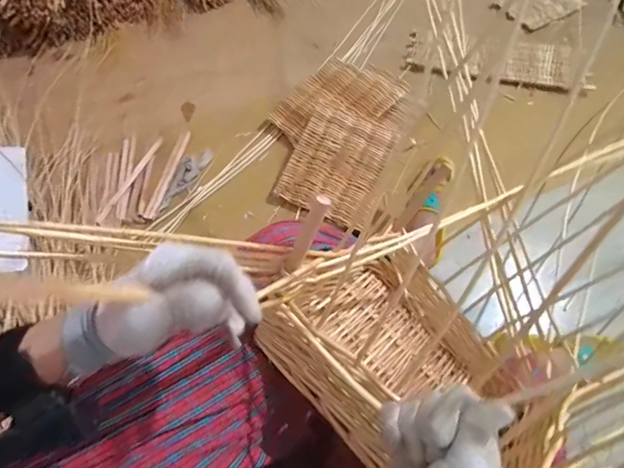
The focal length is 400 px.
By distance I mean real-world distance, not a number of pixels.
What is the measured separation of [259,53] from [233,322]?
4.061 ft

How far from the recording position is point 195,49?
139.8cm

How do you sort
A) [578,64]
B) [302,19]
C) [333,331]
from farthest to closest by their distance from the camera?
[302,19]
[578,64]
[333,331]

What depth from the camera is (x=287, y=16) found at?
4.531 feet

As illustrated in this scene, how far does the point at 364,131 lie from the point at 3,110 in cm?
96.3

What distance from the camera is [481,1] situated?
1.454m

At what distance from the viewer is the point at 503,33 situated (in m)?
1.420

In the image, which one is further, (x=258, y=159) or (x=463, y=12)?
(x=463, y=12)

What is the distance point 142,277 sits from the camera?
0.292m

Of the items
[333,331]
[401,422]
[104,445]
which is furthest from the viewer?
[333,331]

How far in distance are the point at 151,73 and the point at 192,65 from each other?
0.141 metres

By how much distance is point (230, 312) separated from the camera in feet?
1.074

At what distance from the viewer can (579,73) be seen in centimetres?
117.4

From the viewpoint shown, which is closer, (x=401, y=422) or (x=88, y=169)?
(x=401, y=422)

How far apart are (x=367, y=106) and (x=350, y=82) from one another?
12.1cm

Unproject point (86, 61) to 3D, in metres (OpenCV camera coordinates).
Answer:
(-0.719, -0.551, 1.286)

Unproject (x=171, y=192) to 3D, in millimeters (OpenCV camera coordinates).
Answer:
(-365, -108, 1047)

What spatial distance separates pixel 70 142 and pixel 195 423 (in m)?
0.959

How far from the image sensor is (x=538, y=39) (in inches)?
54.43

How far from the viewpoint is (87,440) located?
38.9cm

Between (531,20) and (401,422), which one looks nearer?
(401,422)

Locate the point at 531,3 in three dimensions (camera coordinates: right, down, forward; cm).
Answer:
(75.8, -79.7, 139.1)

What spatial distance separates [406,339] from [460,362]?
0.086m
